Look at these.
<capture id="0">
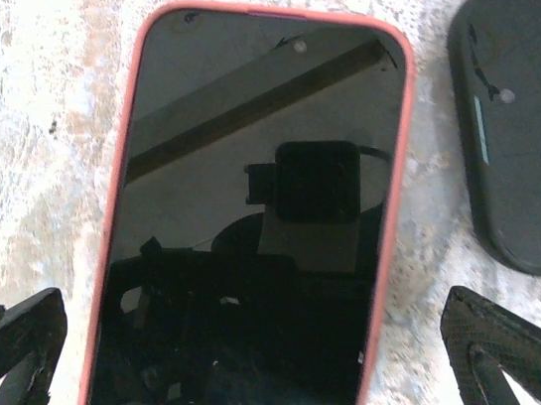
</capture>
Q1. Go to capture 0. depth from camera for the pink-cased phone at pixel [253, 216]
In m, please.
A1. 0.10 m.

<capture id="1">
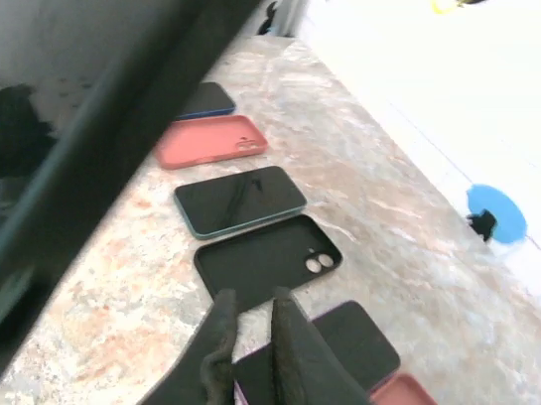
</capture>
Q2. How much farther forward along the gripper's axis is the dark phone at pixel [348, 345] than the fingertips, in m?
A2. 0.17 m.

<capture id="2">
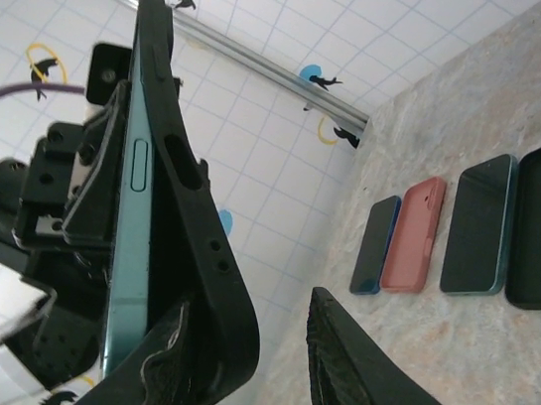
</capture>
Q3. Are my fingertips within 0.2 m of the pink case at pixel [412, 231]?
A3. No.

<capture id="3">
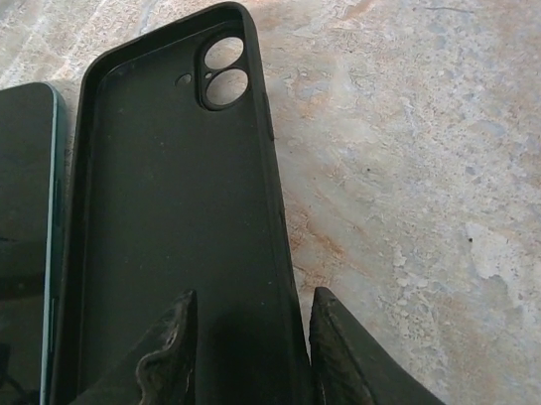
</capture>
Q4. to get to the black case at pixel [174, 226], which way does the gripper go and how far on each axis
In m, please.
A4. 0.03 m left, 0.00 m up, 0.03 m forward.

